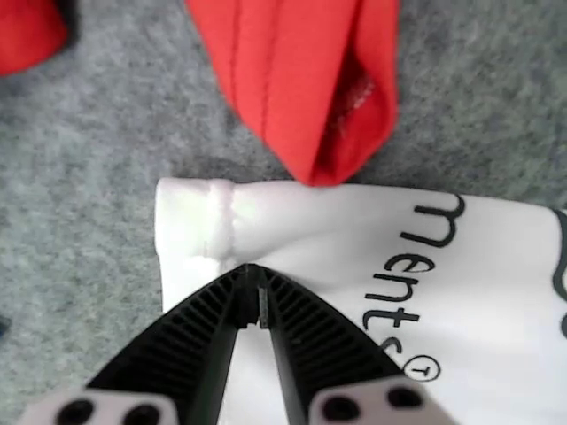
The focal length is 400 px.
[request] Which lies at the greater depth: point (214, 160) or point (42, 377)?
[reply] Probably point (42, 377).
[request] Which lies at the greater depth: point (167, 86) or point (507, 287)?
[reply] Probably point (507, 287).
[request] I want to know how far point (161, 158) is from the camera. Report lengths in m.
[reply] Roughly 0.10 meters.
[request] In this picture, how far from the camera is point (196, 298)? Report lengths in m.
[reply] Roughly 0.10 meters.
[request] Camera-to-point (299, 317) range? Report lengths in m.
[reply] 0.10 meters, roughly.
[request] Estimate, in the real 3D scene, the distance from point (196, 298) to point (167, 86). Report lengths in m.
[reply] 0.05 meters or so.
